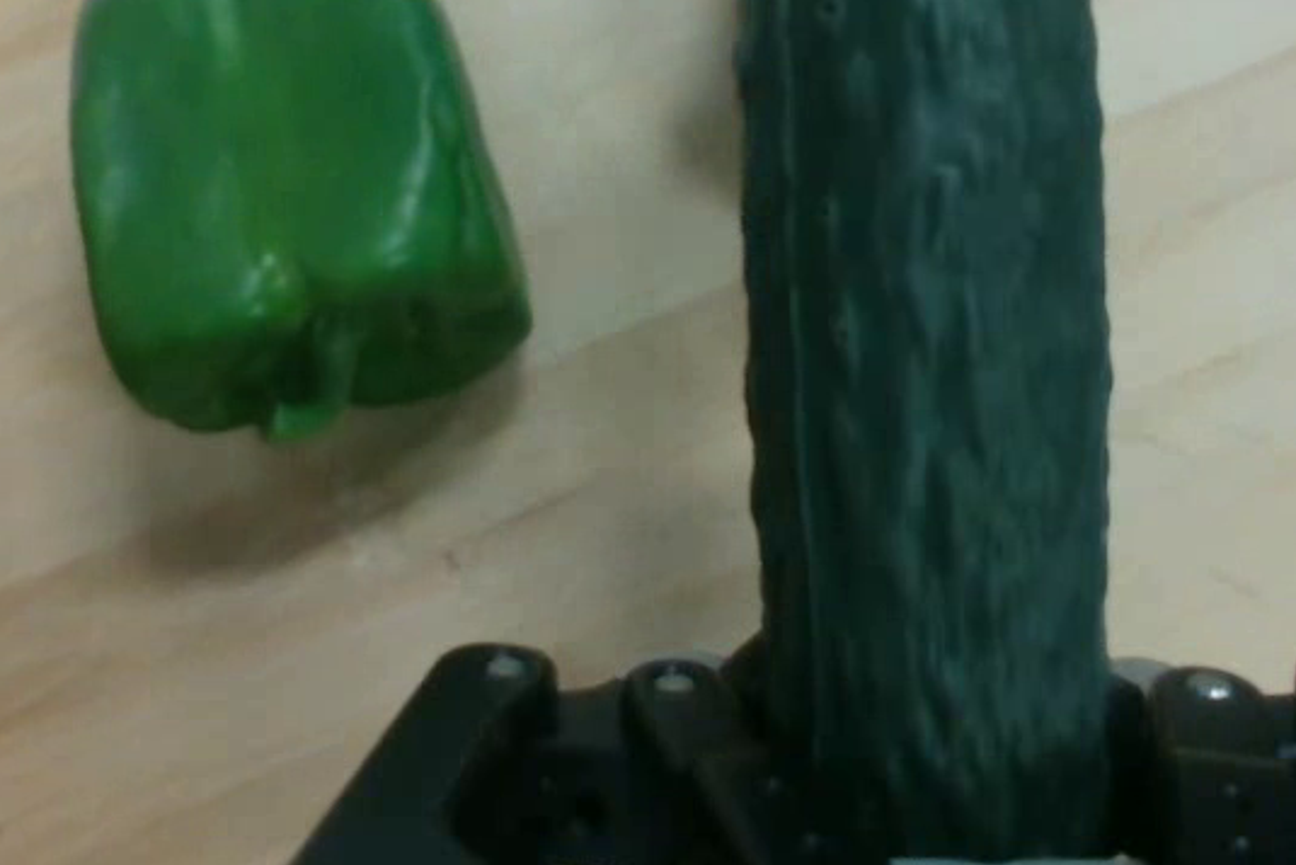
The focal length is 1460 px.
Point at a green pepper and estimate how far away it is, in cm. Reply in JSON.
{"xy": [287, 190], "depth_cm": 22.1}
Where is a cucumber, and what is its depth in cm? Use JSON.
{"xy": [921, 272], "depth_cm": 12.3}
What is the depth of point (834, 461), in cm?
12.7
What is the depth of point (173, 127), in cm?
22.4
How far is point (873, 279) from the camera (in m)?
0.12
